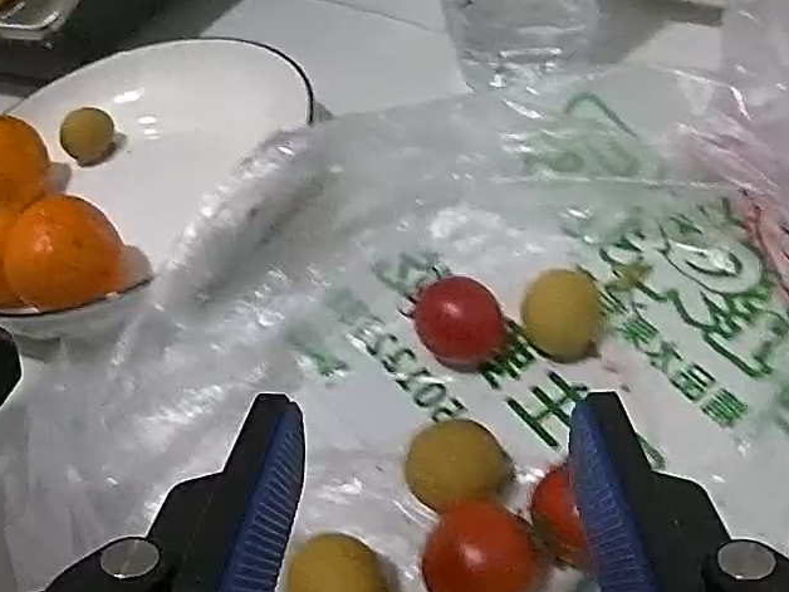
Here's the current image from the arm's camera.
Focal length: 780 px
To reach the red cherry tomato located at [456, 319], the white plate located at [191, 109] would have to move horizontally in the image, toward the right.
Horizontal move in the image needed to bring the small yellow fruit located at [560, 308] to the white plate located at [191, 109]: left.
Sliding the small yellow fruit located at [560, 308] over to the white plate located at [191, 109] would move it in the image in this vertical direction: up.
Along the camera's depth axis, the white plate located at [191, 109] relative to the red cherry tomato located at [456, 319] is farther.
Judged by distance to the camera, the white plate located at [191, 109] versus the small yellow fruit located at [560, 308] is farther.
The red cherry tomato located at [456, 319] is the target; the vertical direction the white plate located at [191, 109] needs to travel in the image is down.
